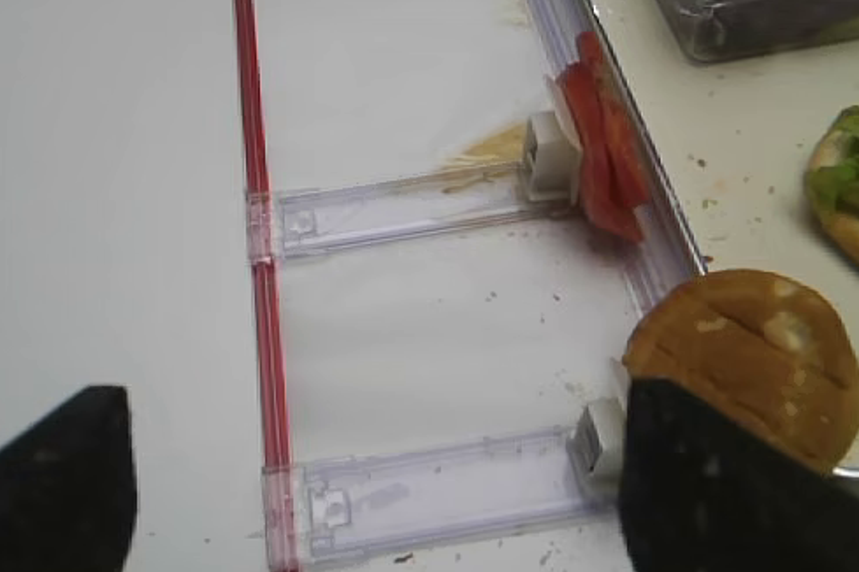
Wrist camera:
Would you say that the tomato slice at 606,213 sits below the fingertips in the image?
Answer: No.
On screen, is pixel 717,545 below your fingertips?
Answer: Yes.
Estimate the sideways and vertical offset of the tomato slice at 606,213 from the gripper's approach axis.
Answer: Right by 4.0 in; down by 2.0 in.
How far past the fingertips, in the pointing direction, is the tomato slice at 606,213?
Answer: 9.5 in.
